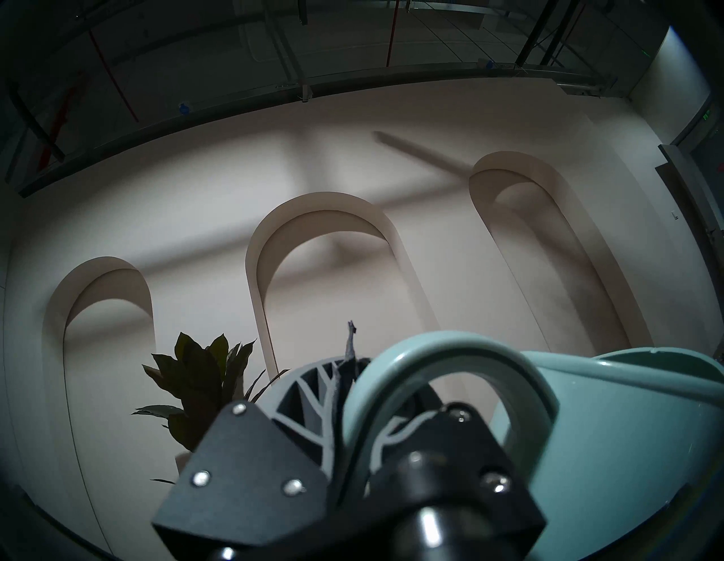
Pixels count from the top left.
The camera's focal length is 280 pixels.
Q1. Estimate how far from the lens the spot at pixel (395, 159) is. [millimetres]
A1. About 1656 millimetres.

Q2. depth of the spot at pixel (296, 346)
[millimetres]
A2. About 1419 millimetres.

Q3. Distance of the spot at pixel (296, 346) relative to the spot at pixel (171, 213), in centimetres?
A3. About 102.6 centimetres.

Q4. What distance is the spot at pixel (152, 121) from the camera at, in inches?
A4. About 65.2 inches.

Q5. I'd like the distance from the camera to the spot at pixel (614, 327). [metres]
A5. About 1.536 metres.

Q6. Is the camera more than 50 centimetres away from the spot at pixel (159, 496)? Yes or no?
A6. Yes.

